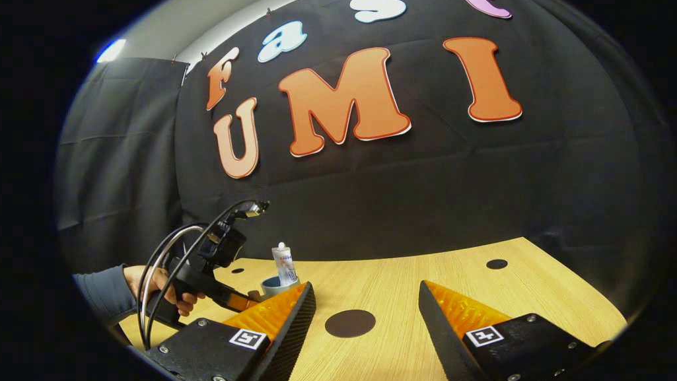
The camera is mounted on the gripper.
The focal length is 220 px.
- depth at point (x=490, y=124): 39.7 centimetres
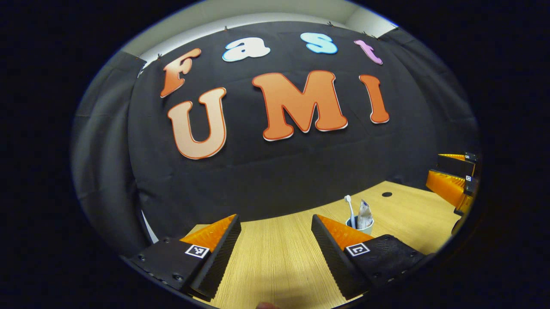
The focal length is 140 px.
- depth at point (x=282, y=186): 59.8 centimetres
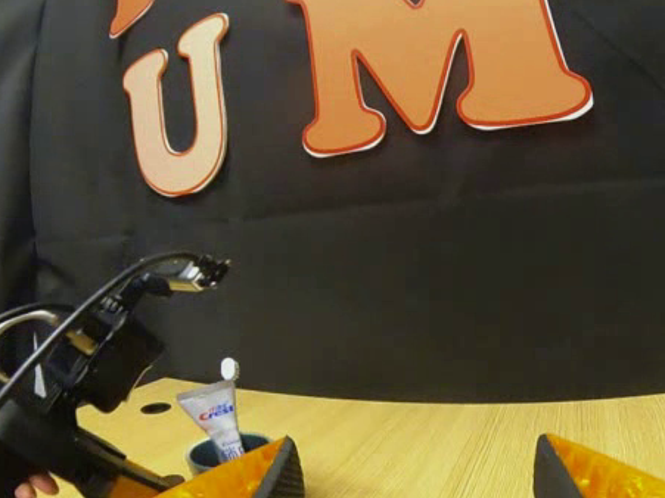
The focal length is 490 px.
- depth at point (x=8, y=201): 84.5 centimetres
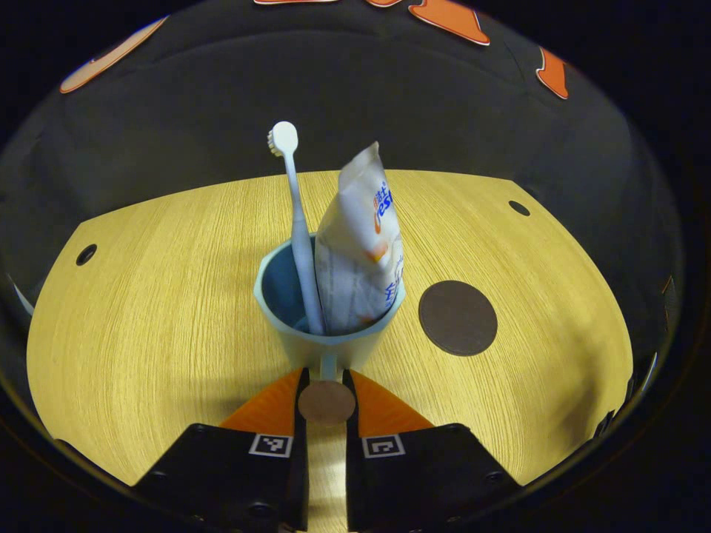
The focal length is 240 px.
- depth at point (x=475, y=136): 41.9 centimetres
